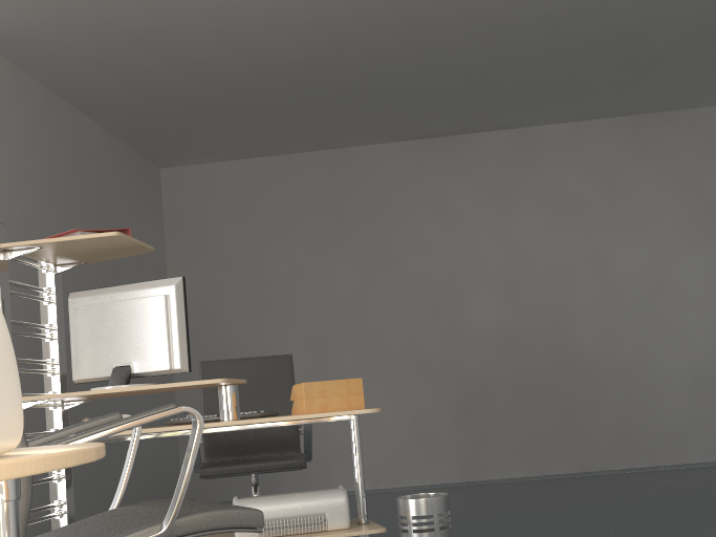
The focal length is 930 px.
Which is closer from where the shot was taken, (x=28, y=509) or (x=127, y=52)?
(x=28, y=509)

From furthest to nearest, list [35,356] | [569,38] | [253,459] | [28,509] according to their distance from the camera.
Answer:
[569,38] → [35,356] → [253,459] → [28,509]

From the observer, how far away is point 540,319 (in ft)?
25.6

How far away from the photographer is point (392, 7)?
541cm

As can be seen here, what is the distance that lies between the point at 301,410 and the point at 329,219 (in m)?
4.76

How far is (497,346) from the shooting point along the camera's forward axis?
7.81 meters

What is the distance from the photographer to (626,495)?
601 centimetres

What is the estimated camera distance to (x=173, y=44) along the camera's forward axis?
18.7 feet

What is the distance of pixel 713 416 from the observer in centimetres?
751

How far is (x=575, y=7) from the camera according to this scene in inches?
220

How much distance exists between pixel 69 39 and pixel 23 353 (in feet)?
6.05

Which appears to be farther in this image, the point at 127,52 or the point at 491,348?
the point at 491,348

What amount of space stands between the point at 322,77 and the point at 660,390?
149 inches

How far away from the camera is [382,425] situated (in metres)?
7.84

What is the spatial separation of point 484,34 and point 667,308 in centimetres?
310

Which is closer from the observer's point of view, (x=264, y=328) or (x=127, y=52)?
(x=127, y=52)

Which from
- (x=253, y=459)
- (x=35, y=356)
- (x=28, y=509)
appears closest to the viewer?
(x=28, y=509)

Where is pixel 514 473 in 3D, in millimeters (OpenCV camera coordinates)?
(1303, 1709, 7645)

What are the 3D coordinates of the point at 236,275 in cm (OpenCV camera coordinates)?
(-106, 6, 818)

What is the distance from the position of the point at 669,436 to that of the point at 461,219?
2503mm

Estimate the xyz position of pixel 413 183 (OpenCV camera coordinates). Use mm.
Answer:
(483, -738, 8085)

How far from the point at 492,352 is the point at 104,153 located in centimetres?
349

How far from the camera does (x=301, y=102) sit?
692 centimetres
